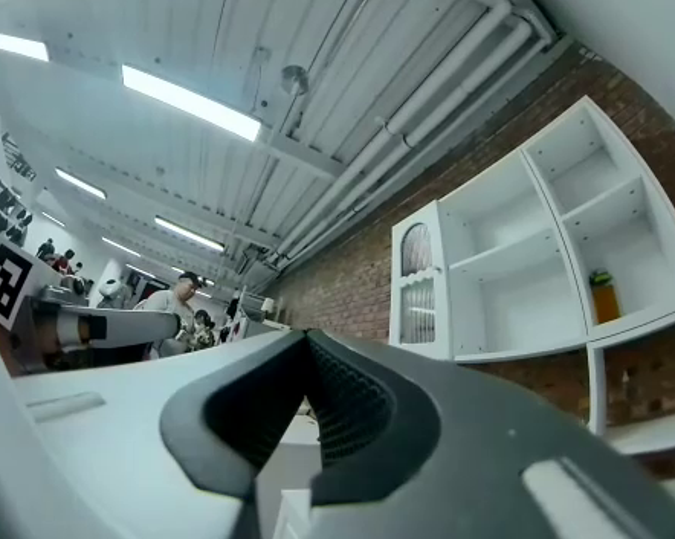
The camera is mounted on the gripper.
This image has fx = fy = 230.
Query: How much is the distance from the cabinet door located at (417, 286) to point (176, 156)? Round it. Say it as you would aloud.
Result: Two hundred eighty centimetres.
Query: Give me the depth of point (301, 301). Round it. Say it as you would aloud.
Result: Two hundred eighty-nine centimetres.
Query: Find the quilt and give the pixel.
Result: Not in the image.
Query: What is the distance between point (358, 199) and point (504, 81), measured point to point? Round it. Say it as you would aloud.
Result: One hundred thirty-nine centimetres.
